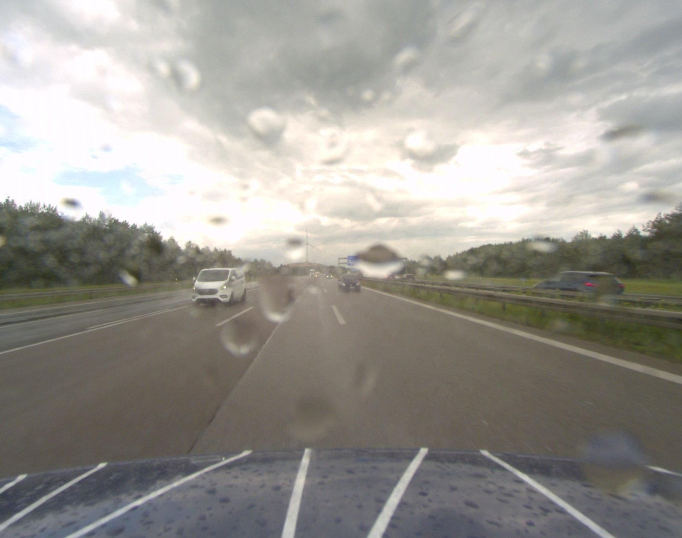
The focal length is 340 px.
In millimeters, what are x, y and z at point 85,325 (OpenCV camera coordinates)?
(-9163, 2021, 11374)

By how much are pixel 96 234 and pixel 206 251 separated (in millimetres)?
37491

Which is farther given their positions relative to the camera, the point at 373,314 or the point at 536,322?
the point at 373,314

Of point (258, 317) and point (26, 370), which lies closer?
point (26, 370)

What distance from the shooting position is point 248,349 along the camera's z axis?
736 cm

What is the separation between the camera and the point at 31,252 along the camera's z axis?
29918 millimetres

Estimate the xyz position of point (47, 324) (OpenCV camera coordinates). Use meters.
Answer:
(-10.91, 2.06, 11.62)

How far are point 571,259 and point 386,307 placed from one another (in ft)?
253

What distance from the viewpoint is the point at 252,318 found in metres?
12.8

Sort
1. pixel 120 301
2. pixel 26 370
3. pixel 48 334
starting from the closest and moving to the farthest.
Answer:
1. pixel 26 370
2. pixel 48 334
3. pixel 120 301

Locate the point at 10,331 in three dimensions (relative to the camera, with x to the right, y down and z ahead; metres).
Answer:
(-10.72, 2.03, 10.03)

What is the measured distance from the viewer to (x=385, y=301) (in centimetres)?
1819

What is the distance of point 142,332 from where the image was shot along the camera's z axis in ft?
32.5

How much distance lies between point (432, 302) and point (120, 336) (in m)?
13.3

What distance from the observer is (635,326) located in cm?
702

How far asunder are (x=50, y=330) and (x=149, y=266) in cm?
4506

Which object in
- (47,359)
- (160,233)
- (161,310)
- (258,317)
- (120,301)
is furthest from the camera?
(160,233)

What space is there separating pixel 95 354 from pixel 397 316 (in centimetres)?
904

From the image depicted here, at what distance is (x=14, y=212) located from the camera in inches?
1500

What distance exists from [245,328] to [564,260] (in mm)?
91691

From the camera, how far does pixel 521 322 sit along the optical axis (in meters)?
10.2

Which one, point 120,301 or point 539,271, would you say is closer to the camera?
point 120,301

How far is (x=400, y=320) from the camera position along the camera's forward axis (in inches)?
452
